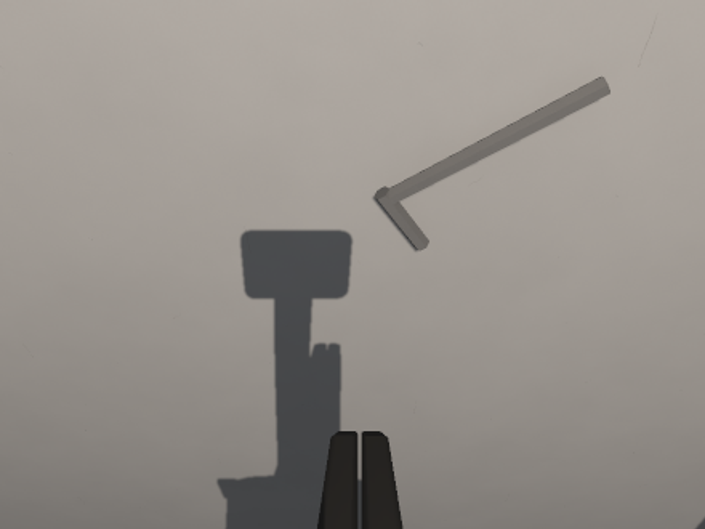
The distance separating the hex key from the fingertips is 11.6 cm.
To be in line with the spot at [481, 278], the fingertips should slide 5.9 cm right.
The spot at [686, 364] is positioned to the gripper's right.
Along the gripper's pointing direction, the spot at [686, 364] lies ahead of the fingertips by 11.7 cm.
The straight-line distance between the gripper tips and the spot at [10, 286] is 21.9 cm.
